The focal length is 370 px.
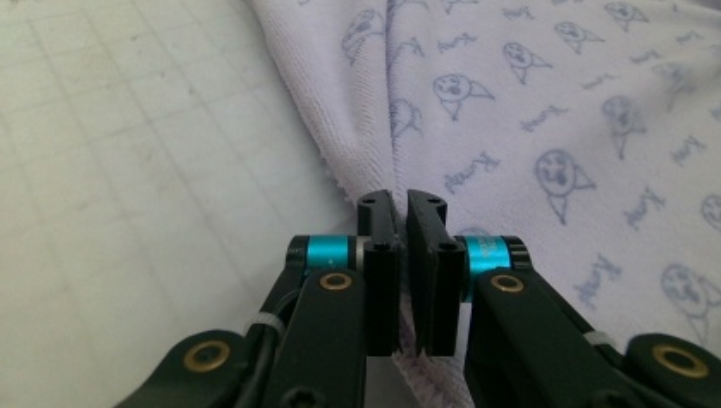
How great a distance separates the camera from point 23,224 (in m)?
0.106

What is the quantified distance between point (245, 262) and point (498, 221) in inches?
3.29

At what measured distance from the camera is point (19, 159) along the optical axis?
0.382ft

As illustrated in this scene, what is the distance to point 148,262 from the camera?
4.21 inches

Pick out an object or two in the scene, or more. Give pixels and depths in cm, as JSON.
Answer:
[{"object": "towel", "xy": [549, 128], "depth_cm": 17.1}]

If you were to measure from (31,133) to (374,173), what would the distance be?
11.4 centimetres

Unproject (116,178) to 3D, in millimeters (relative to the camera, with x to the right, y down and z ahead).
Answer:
(-79, -8, 119)

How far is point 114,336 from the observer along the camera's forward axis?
0.095m

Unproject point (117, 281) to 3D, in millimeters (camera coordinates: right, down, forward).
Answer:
(-67, 22, 103)

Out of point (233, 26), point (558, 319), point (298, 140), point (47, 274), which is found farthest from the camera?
point (233, 26)

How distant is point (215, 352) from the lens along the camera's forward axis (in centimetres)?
5.6

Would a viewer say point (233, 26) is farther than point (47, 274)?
Yes

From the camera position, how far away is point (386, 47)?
0.535ft

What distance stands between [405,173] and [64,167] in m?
0.109

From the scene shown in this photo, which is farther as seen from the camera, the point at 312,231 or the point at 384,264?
the point at 312,231

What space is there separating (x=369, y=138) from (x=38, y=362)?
0.105m

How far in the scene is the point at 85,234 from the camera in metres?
0.108

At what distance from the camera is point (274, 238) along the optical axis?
0.118 m
